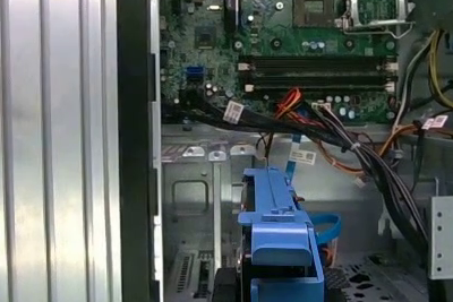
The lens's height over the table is 47 centimetres.
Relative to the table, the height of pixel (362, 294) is 8 centimetres.
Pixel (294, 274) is 34 centimetres above the table.
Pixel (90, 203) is 0 centimetres above the table.
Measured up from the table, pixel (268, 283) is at 34 centimetres.
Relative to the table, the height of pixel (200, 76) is 2 centimetres.
